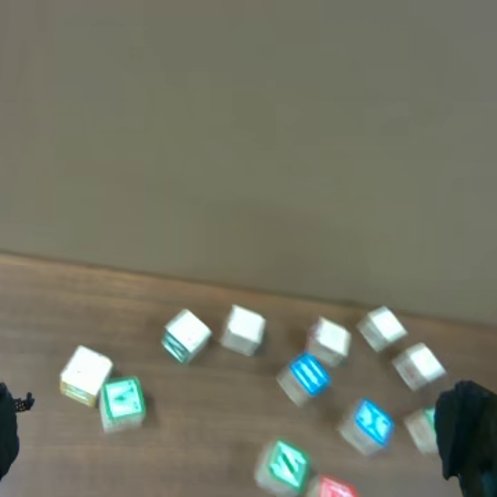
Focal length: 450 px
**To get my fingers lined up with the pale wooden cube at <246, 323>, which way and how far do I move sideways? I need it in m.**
Looks like 0.013 metres to the right.

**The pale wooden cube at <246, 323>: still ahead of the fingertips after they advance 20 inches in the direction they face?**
No

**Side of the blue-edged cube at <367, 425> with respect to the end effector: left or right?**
Going by the photo, right.

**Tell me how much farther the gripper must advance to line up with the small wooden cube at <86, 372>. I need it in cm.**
Looks like 20.6 centimetres.

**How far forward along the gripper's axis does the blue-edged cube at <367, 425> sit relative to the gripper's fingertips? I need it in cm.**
Something like 21.9 centimetres.

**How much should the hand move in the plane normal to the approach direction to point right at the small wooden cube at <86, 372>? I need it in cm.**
Move the gripper 11.7 centimetres to the left and 17.3 centimetres down.

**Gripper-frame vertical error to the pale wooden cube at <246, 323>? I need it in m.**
The gripper's vertical error to the pale wooden cube at <246, 323>, expressed in its own frame, is 0.181 metres down.

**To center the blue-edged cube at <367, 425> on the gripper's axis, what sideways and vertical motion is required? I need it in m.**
To center the blue-edged cube at <367, 425> on the tool axis, the gripper moves 0.121 metres to the right and 0.245 metres down.

